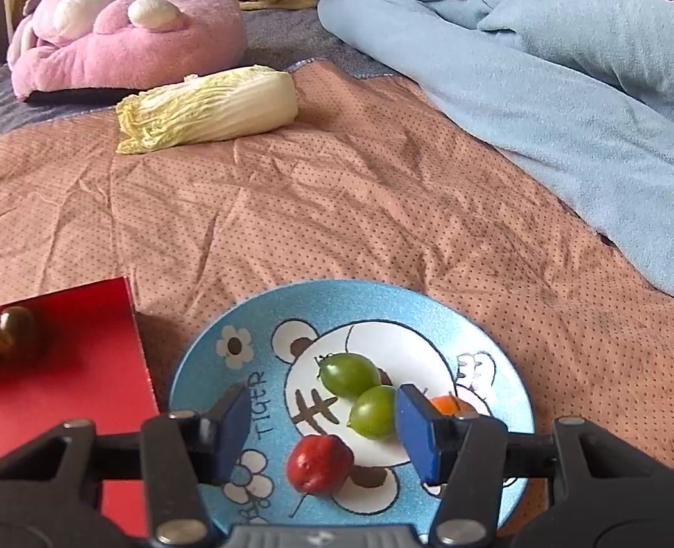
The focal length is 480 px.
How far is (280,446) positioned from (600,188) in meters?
0.358

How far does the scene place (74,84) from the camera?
54.3 centimetres

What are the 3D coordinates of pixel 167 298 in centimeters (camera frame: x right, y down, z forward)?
(-12.4, 1.7, 33.4)

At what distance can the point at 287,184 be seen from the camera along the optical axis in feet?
1.488

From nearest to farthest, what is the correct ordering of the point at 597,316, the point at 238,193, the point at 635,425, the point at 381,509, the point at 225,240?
the point at 381,509, the point at 635,425, the point at 597,316, the point at 225,240, the point at 238,193

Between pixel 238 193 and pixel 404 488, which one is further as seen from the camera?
pixel 238 193

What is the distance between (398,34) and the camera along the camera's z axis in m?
0.609

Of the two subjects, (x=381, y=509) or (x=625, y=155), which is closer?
(x=381, y=509)

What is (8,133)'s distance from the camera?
51.2 centimetres

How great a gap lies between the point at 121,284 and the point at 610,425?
34.6cm

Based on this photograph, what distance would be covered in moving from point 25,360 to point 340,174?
1.051ft

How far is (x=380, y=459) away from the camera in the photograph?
0.840ft

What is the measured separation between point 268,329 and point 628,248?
32.6 centimetres

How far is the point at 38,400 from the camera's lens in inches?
9.98

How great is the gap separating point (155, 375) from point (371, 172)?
0.280 metres

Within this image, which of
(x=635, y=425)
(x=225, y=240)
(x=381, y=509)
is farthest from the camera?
(x=225, y=240)

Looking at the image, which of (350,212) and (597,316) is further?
(350,212)

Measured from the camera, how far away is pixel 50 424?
24.3 centimetres

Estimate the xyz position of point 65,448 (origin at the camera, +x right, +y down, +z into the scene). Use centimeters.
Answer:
(-5.8, 3.7, 8.5)

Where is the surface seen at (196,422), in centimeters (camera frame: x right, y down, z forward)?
(-3.1, 3.3, 9.8)

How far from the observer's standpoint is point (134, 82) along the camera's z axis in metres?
0.540

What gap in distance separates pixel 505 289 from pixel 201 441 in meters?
0.301

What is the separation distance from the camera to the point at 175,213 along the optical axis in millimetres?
411
